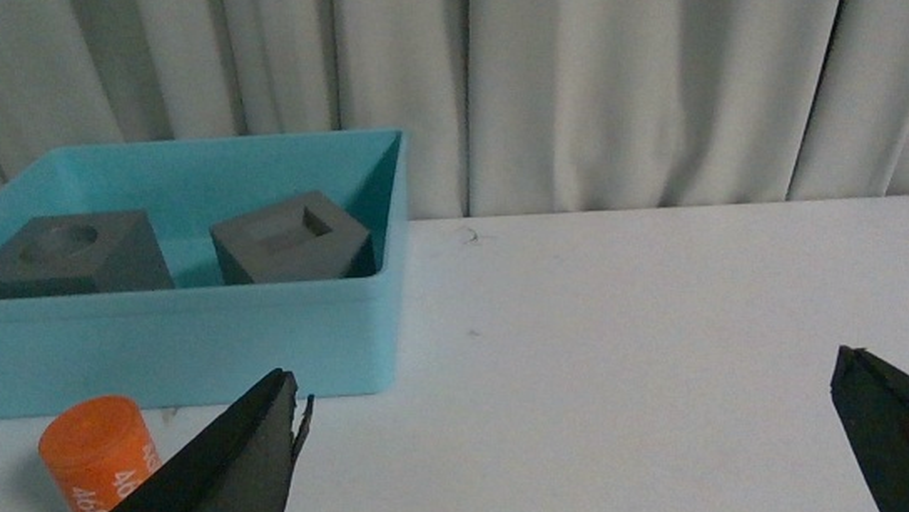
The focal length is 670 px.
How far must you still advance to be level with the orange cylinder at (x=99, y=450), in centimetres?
14.7 centimetres
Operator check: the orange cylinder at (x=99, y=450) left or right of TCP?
left
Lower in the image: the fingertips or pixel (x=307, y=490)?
pixel (x=307, y=490)
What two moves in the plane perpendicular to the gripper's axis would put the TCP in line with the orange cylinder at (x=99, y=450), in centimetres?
left: 19.6 centimetres, then down: 18.7 centimetres
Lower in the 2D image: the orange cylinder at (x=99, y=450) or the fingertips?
the orange cylinder at (x=99, y=450)
